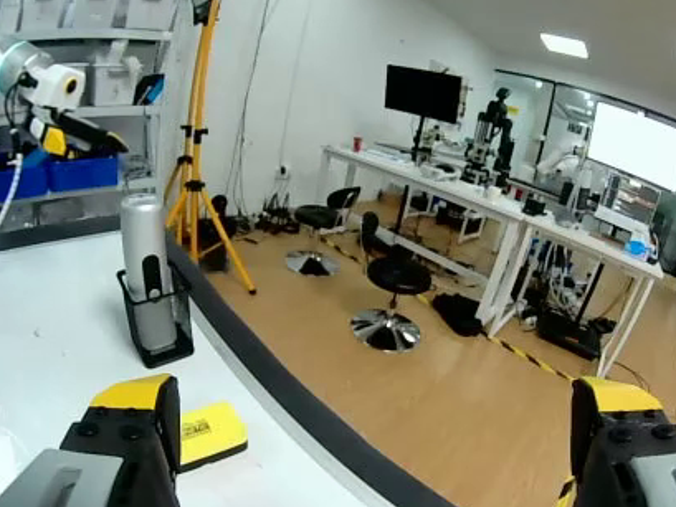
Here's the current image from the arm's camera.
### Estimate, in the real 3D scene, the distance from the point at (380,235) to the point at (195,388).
Around 2.49 m.

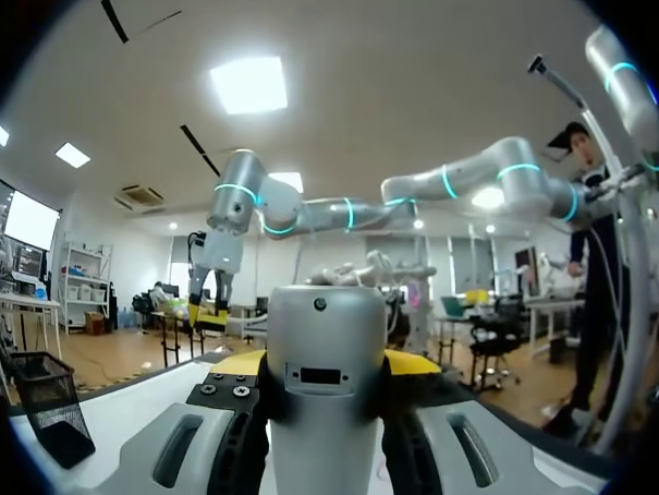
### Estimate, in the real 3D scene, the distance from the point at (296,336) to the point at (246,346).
Around 4.52 m.

